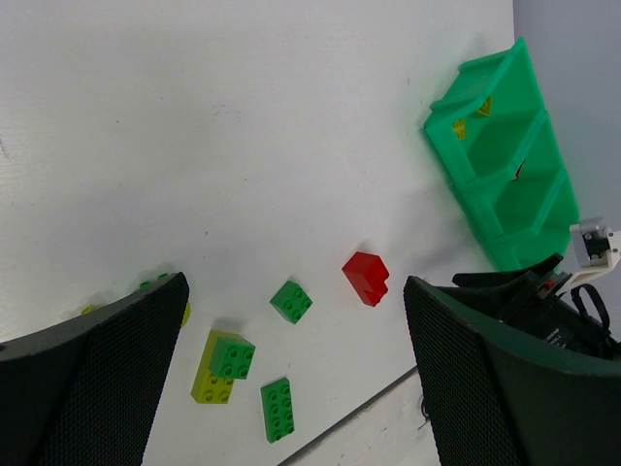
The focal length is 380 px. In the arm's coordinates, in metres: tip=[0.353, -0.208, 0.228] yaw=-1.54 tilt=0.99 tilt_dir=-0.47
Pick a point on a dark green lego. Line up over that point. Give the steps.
Dark green lego: at (277, 392)
Going straight down, the gripper lands at: (153, 242)
Gap right in the image ≈ 0.126 m
Gap up in the image ≈ -0.168 m
Image right, in the arm's axes = (cos(yaw), sin(yaw)) = (cos(-1.54), sin(-1.54)) = (0.031, -1.000)
Image up, in the arm's axes = (-sin(yaw), cos(yaw)) = (1.000, 0.031)
Move = gap right · image right + gap up · image up = 0.126 · (0.031, -1.000) + (-0.168) · (1.000, 0.031) = (-0.164, -0.131) m
New position = tip + move = (0.353, -0.208) + (-0.164, -0.131) = (0.189, -0.339) m
Length of the move = √((-0.164)² + (-0.131)²) = 0.210 m
Lined up already (within 0.02 m)? 0.210 ≥ 0.02, so no
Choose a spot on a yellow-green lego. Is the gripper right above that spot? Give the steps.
Yellow-green lego: at (210, 388)
Going straight down, the gripper lands at: (153, 242)
Gap right in the image ≈ 0.045 m
Gap up in the image ≈ -0.136 m
Image right, in the arm's axes = (cos(yaw), sin(yaw)) = (cos(-1.54), sin(-1.54)) = (0.031, -1.000)
Image up, in the arm's axes = (-sin(yaw), cos(yaw)) = (1.000, 0.031)
Move = gap right · image right + gap up · image up = 0.045 · (0.031, -1.000) + (-0.136) · (1.000, 0.031) = (-0.135, -0.049) m
New position = tip + move = (0.353, -0.208) + (-0.135, -0.049) = (0.218, -0.257) m
Length of the move = √((-0.135)² + (-0.049)²) = 0.144 m
Lined up (within 0.02 m)? 0.144 ≥ 0.02, so no
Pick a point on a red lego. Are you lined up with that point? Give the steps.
Red lego: at (367, 274)
Going straight down, the gripper lands at: (153, 242)
Gap right in the image ≈ 0.223 m
Gap up in the image ≈ -0.042 m
Image right, in the arm's axes = (cos(yaw), sin(yaw)) = (cos(-1.54), sin(-1.54)) = (0.031, -1.000)
Image up, in the arm's axes = (-sin(yaw), cos(yaw)) = (1.000, 0.031)
Move = gap right · image right + gap up · image up = 0.223 · (0.031, -1.000) + (-0.042) · (1.000, 0.031) = (-0.035, -0.224) m
New position = tip + move = (0.353, -0.208) + (-0.035, -0.224) = (0.318, -0.432) m
Length of the move = √((-0.035)² + (-0.224)²) = 0.227 m
Lined up (within 0.02 m)? 0.227 ≥ 0.02, so no
